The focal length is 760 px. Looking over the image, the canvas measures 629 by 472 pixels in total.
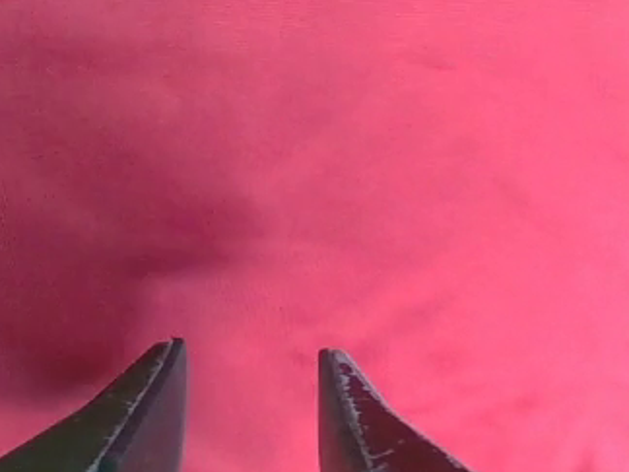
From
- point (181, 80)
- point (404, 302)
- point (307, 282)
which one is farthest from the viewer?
point (404, 302)

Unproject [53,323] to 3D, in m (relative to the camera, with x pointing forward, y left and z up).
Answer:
(0.155, 0.054, -0.018)

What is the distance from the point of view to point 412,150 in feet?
0.578

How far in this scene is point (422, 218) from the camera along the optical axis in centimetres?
18.9

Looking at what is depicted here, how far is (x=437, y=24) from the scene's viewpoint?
0.161 metres

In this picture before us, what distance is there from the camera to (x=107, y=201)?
0.480 ft

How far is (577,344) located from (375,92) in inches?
5.41

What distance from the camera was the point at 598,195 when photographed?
0.218m

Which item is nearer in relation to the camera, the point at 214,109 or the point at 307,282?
the point at 214,109

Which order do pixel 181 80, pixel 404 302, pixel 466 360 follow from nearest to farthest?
pixel 181 80 → pixel 404 302 → pixel 466 360

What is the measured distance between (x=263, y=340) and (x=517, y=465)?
0.465ft

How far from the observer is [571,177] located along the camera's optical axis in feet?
0.683

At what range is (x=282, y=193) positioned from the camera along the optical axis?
0.541ft

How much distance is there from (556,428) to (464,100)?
156mm

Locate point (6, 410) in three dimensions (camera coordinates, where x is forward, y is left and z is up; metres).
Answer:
(0.160, 0.066, -0.038)

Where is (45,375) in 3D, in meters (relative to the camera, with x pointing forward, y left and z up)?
(0.160, 0.058, -0.030)

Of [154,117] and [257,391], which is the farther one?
[257,391]

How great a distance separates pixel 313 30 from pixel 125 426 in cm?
8.5

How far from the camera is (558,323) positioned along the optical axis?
243 mm

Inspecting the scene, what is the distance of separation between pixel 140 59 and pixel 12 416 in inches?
3.29

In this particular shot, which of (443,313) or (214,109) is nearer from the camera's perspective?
(214,109)

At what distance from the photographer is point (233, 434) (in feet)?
0.651
